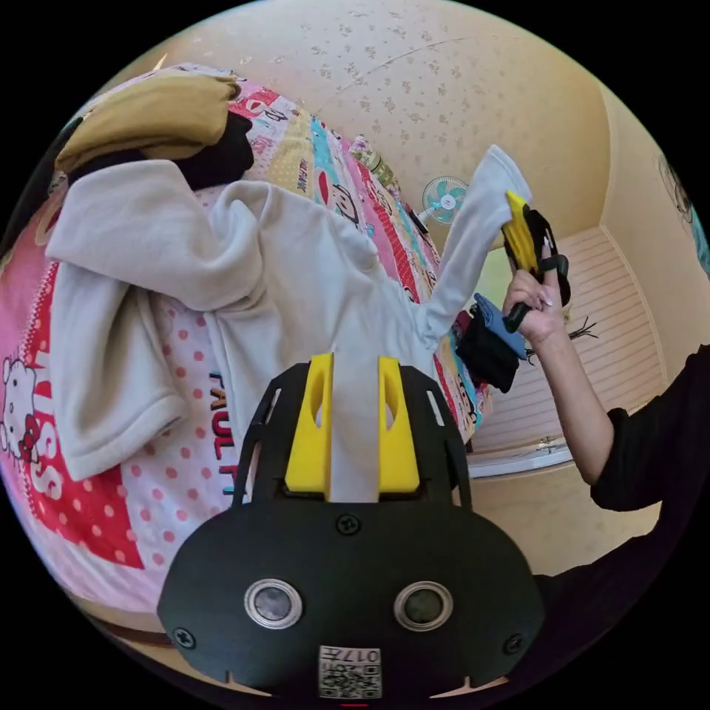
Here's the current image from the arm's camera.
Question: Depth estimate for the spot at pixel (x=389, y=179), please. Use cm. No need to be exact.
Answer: 104 cm or so.

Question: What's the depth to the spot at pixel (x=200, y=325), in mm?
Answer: The depth is 159 mm.

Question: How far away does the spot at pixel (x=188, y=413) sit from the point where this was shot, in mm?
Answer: Depth: 132 mm.

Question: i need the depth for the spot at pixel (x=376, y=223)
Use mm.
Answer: It's about 664 mm away.

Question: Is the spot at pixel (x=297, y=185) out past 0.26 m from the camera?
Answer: Yes.

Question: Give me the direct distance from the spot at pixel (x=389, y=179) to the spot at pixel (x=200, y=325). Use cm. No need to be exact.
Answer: Looks like 150 cm.

